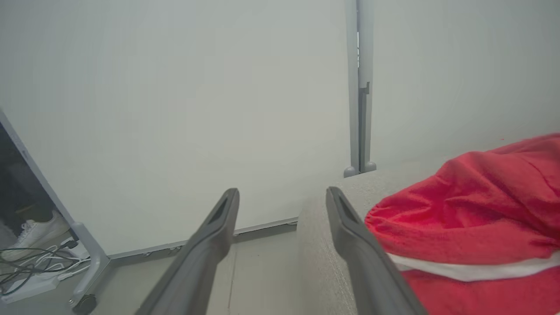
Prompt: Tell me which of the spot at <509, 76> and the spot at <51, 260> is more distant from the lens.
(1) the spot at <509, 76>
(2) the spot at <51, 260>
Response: (2) the spot at <51, 260>

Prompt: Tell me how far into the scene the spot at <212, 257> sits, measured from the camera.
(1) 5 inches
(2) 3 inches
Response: (2) 3 inches

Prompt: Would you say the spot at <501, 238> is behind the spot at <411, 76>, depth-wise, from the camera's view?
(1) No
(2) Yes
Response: (1) No

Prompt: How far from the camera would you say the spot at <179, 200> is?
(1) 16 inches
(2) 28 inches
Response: (2) 28 inches

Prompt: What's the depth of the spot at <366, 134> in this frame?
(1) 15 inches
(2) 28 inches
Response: (2) 28 inches

